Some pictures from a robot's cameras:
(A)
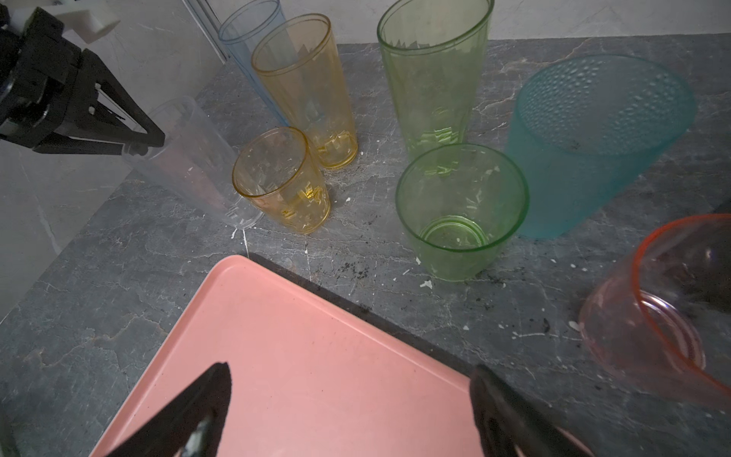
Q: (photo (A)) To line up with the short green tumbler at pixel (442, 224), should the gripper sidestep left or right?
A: right
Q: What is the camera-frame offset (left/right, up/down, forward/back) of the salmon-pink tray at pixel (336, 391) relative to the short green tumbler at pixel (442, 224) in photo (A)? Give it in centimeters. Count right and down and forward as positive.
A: [-10.7, +13.6, -4.0]
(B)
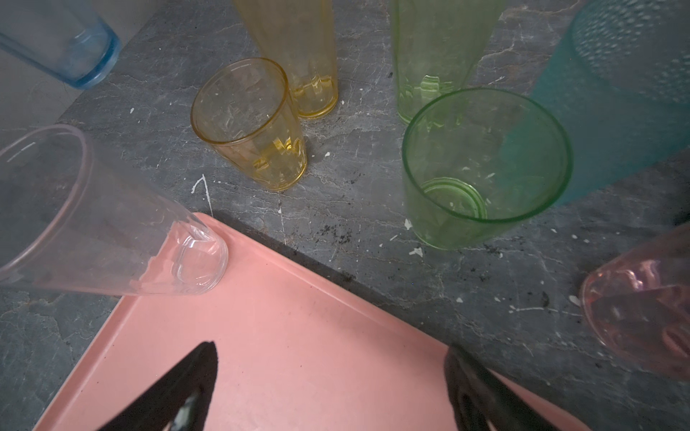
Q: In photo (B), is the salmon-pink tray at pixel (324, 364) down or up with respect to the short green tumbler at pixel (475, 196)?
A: down
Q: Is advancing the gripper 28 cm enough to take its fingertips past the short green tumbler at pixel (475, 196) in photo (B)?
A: Yes
